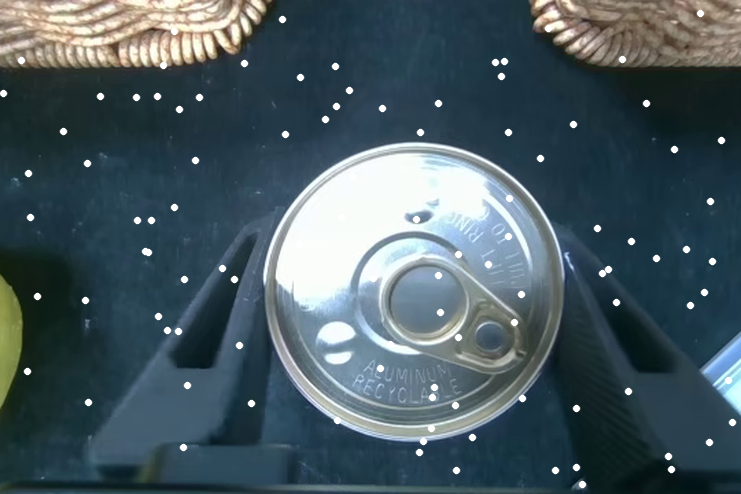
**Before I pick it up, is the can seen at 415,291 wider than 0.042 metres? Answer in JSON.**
{"estimate": true}

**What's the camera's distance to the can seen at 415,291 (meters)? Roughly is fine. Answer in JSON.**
{"estimate_m": 0.10}

